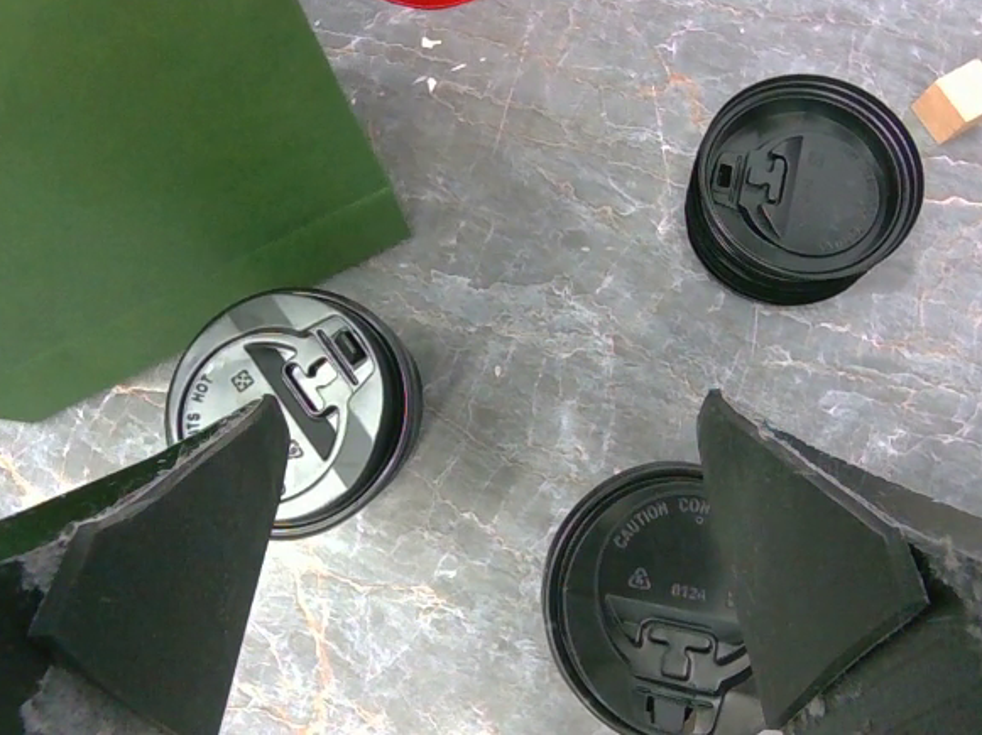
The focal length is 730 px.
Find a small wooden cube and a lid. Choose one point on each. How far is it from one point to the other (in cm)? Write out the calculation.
Small wooden cube: pixel (967, 93), depth ≈ 34.5 cm
Lid: pixel (294, 345), depth ≈ 24.9 cm
Gap in the image plane ≈ 31.6 cm
Depth gap = 34.5 - 24.9 = 9.6 cm
Distance = √(gap in the image plane² + depth gap²) = √(31.6² + 9.6²) = 33.0 cm
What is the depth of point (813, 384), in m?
0.344
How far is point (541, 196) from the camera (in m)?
0.371
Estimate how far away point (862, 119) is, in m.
0.313
